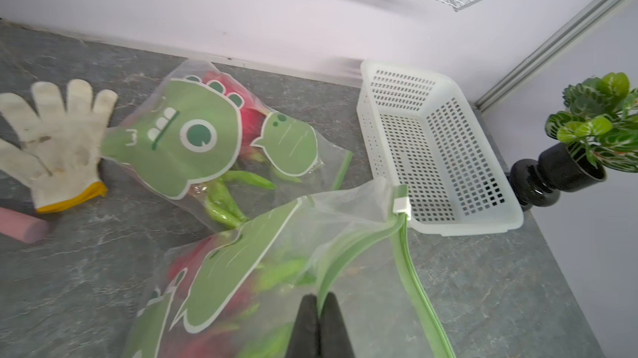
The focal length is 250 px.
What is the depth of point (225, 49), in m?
0.56
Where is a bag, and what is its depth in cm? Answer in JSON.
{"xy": [223, 155], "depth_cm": 34.3}
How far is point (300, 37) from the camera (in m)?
0.56
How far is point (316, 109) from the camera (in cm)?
56.0
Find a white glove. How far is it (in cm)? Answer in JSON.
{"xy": [61, 134], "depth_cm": 36.5}
